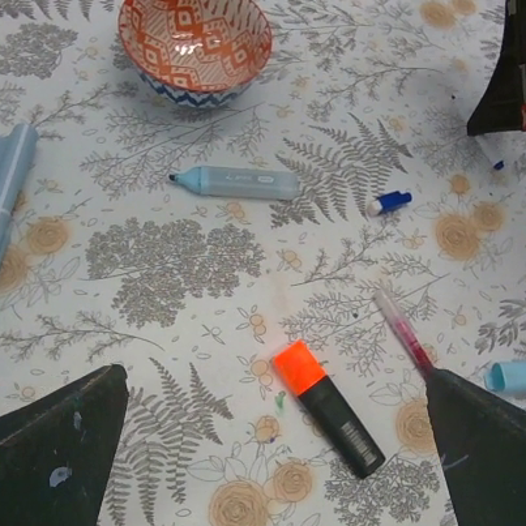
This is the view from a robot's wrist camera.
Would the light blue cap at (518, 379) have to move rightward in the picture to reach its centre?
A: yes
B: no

B

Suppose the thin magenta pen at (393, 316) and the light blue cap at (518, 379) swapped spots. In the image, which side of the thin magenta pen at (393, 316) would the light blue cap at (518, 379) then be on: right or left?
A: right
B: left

B

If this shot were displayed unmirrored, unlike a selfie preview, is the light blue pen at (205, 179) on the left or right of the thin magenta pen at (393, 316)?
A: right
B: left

B

